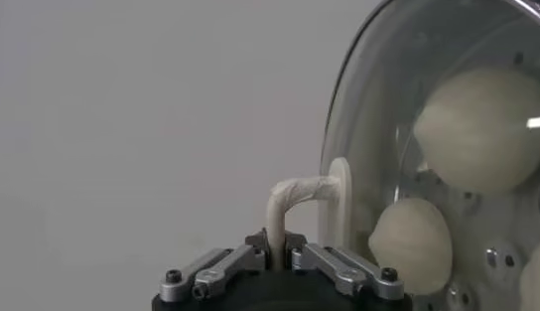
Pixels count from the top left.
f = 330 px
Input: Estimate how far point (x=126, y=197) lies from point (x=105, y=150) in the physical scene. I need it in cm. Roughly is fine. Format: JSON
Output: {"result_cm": 8}
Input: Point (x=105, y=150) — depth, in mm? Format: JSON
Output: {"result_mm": 503}
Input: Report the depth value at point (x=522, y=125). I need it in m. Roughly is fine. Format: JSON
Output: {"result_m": 0.19}
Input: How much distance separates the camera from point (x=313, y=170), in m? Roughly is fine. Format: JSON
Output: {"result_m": 0.54}
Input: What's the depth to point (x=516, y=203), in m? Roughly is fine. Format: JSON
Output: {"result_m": 0.20}
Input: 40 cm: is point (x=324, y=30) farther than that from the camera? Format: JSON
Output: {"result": true}
